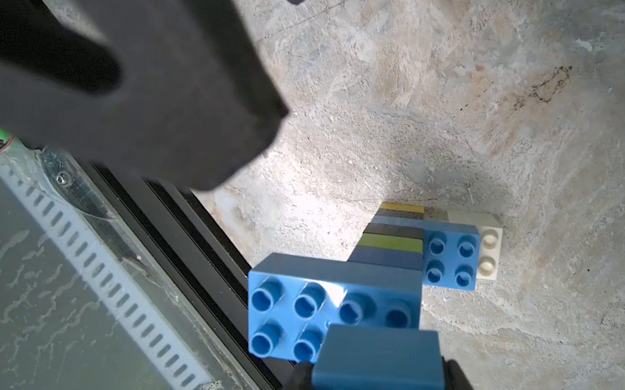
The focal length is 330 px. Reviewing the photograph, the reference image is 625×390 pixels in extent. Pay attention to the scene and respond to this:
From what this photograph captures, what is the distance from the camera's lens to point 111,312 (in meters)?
0.33

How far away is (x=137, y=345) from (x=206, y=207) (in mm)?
144

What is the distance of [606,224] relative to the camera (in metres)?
0.20

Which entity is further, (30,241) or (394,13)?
(30,241)

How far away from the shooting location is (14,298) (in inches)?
14.37

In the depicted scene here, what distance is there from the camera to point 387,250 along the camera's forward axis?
15.1cm

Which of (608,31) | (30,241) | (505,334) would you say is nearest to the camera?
(608,31)

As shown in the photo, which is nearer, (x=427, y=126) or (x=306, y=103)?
(x=427, y=126)

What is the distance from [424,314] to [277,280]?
0.559 ft

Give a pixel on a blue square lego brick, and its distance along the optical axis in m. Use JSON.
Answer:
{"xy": [377, 373], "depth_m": 0.079}

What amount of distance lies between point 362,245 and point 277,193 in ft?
0.40

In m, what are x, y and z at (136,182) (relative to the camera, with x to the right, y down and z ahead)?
(-0.140, -0.010, 0.302)

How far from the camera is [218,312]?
30.5cm

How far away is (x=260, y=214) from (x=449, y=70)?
174 mm

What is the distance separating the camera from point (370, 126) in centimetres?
23.4

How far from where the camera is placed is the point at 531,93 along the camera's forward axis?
0.647 ft

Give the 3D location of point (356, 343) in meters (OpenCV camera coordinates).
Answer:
(0.013, 0.037, 0.089)

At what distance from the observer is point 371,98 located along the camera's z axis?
0.756 feet
